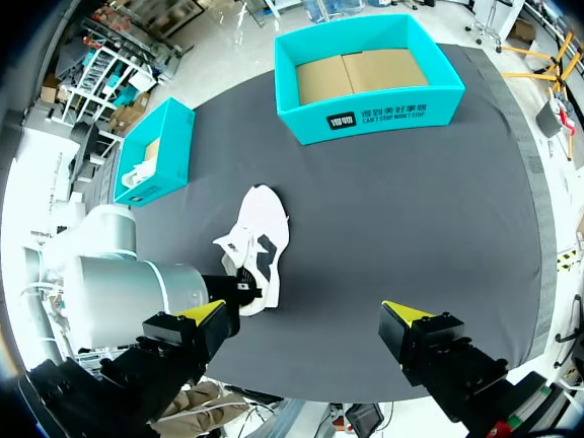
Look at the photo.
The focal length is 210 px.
In this image, is the shoe at pixel (x=257, y=243) over 0.3 metres away from the camera?
yep
In this image, is the shoebox at pixel (x=370, y=79) over 0.7 metres away from the camera?
nope
In this image, is the point at (x=323, y=144) over 0.9 metres away from the camera?
nope
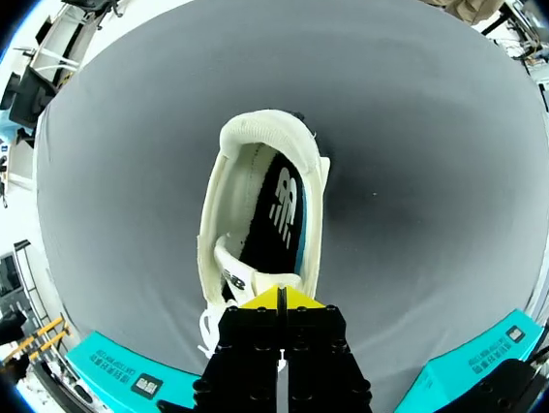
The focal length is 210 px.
In this image, is the point at (x=156, y=221) over 0.5 metres away from the camera?
nope
In this image, is the point at (x=172, y=244) over 0.34 metres away from the camera?
nope
In this image, is the tongue at pixel (x=233, y=272) over 0.08 metres away from the camera?
yep
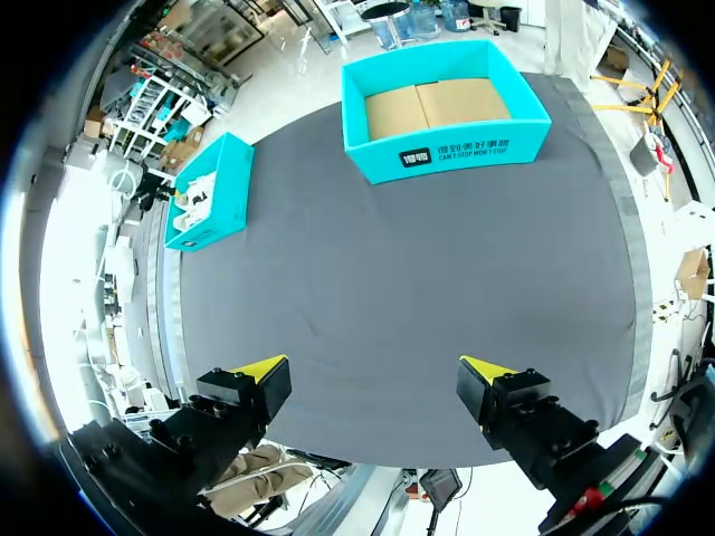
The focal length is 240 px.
In this image, is the point at (x=231, y=271) over 0.4 metres away from the camera?
yep
In this image, is the shoes at pixel (x=207, y=190) over 1.4 metres away from the camera?
nope
In this image, is the point at (x=240, y=324) over 0.44 metres away from the camera?
yep
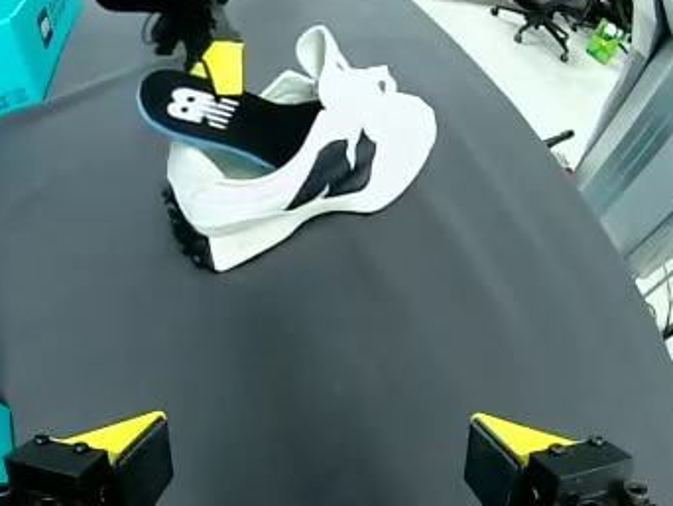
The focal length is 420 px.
In this image, is the point at (x=485, y=321) over 0.6 metres away from the camera?
nope
In this image, is the point at (x=648, y=369) over 0.85 metres away from the camera?
nope
In this image, is the shoe at pixel (x=307, y=166) over 0.6 metres away from the camera?
nope
